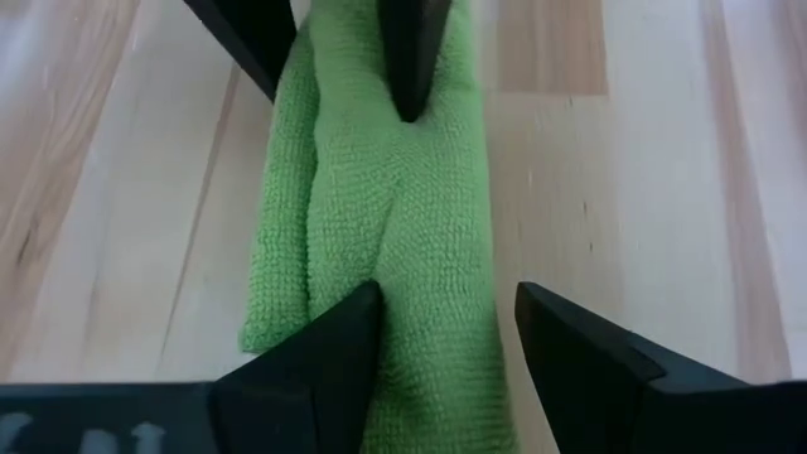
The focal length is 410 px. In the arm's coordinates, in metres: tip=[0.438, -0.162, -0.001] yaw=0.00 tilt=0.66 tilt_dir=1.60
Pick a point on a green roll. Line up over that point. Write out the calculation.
Green roll: pixel (397, 240)
Spot straight below the gripper: (444, 302)
Gap right in the picture ≈ -0.012 m
Gap up in the picture ≈ 0.014 m
Picture right, in the arm's axes = (cos(yaw), sin(yaw)) = (cos(0.00), sin(0.00)) = (1.000, 0.000)
Picture up, in the arm's axes = (-sin(yaw), cos(yaw)) = (0.000, 1.000)
Move = gap right · picture right + gap up · picture up = -0.012 · (1.000, 0.000) + 0.014 · (0.000, 1.000) = (-0.012, 0.014) m
Goal = tip + move = (0.438, -0.162) + (-0.012, 0.014) = (0.426, -0.148) m
Distance to move = √((-0.012)² + 0.014²) = 0.018 m
Lined up before the move (within 0.02 m)? 0.018 < 0.02, so yes
